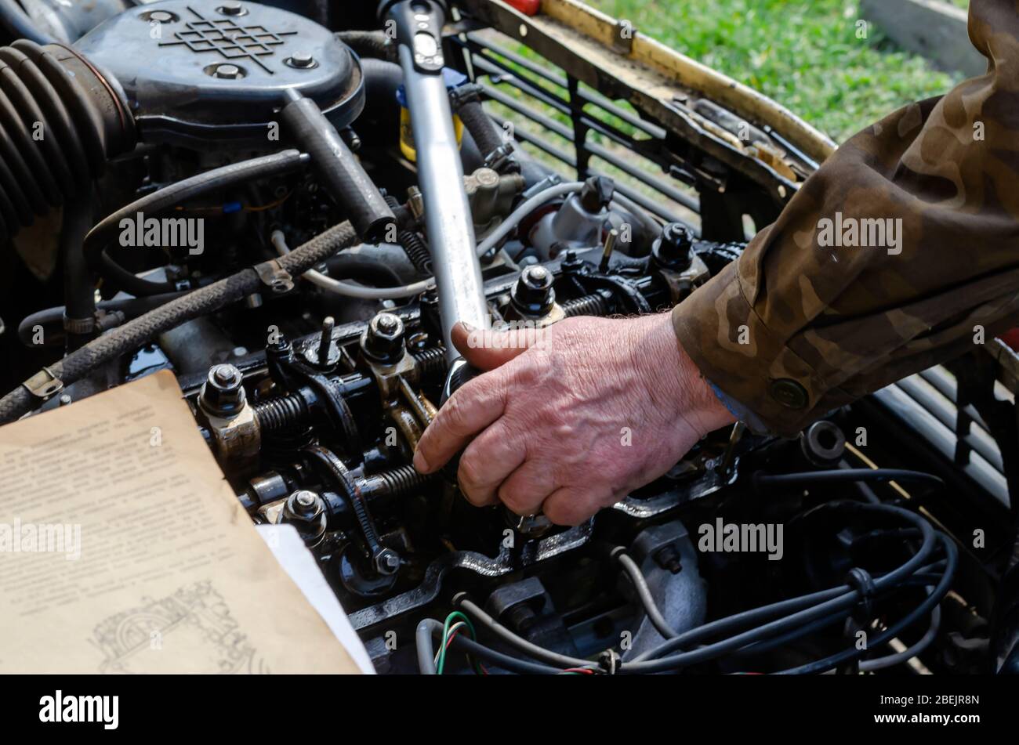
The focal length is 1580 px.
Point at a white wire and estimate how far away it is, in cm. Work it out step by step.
Location: (526, 211)
Endpoints: (477, 251), (580, 181)
Span in the image = √((580 − 477)² + (251 − 181)²) = 125 px
True span ≈ 9.1 cm
Distance from the camera = focal length × true span ÷ span in the image = 1580 × 9.1 ÷ 125 = 115.0 cm
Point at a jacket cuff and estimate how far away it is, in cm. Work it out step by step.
Location: (746, 358)
Endpoints: (693, 293), (801, 428)
Span in the image = √((801 − 693)² + (428 − 293)²) = 173 px
True span ≈ 9.9 cm
Distance from the camera = focal length × true span ÷ span in the image = 1580 × 9.9 ÷ 173 = 90.4 cm
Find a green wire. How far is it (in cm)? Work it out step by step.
Location: (447, 636)
Endpoints: (435, 673), (462, 614)
Span in the image = √((462 − 435)² + (673 − 614)²) = 65 px
True span ≈ 3.7 cm
Distance from the camera = focal length × true span ÷ span in the image = 1580 × 3.7 ÷ 65 = 89.9 cm
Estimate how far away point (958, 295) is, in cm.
86.0
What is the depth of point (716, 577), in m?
1.046
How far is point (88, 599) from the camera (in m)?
0.761
